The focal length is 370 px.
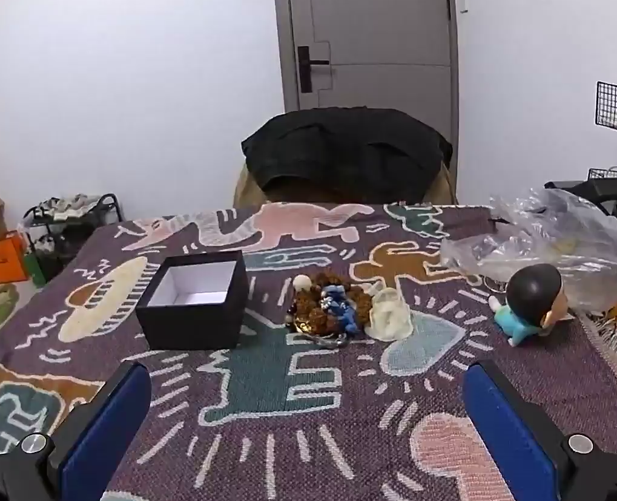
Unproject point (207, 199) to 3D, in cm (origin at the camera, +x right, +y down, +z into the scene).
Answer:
(-54.9, -27.8, 198.4)

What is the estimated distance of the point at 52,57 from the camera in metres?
1.55

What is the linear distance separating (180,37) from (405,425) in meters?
1.92

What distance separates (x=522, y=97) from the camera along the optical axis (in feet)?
3.59

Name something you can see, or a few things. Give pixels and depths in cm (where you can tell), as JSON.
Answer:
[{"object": "crumpled clear plastic bag", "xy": [552, 241]}, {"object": "black jacket", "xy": [343, 156], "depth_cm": 85.3}]

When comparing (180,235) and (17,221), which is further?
(17,221)

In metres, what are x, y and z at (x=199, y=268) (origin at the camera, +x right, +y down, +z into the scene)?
(-0.140, 0.024, 0.467)

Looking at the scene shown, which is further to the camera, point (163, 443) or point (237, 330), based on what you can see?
point (237, 330)

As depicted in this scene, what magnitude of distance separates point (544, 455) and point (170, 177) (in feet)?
6.80

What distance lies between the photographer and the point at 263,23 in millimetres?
1564

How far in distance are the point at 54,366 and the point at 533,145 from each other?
4.578 ft

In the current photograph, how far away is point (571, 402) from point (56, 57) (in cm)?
245.9

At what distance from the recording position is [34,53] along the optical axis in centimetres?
152.6

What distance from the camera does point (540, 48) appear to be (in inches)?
35.58

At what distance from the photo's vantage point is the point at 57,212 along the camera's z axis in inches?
69.17

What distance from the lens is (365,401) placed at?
304mm

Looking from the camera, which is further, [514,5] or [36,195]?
[36,195]

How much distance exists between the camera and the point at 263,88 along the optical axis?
1719 millimetres
